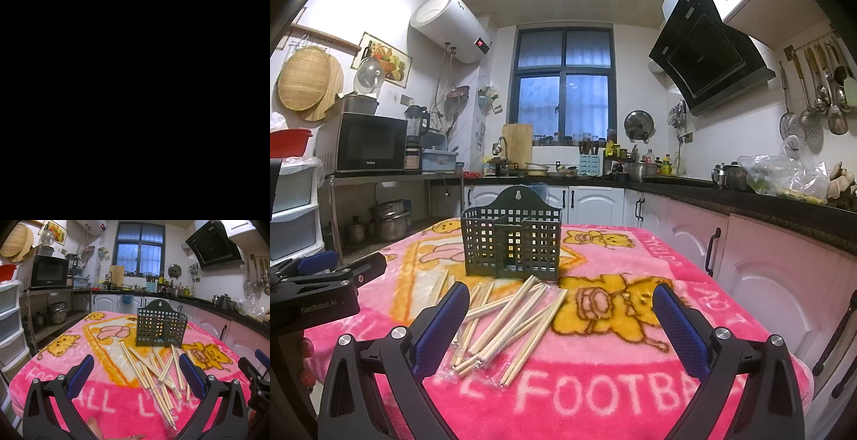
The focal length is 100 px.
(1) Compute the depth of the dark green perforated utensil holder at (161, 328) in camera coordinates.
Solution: about 37.9 cm
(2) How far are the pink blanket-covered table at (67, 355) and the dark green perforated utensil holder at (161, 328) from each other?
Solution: about 33.3 cm
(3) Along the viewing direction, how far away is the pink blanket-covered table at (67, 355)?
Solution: about 25.6 cm
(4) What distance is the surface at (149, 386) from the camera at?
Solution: about 19.3 cm
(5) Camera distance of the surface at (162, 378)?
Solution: about 19.8 cm
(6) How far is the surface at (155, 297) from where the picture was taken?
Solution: about 155.9 cm
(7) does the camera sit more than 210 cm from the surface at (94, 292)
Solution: no
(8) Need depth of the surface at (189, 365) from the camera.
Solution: about 8.3 cm
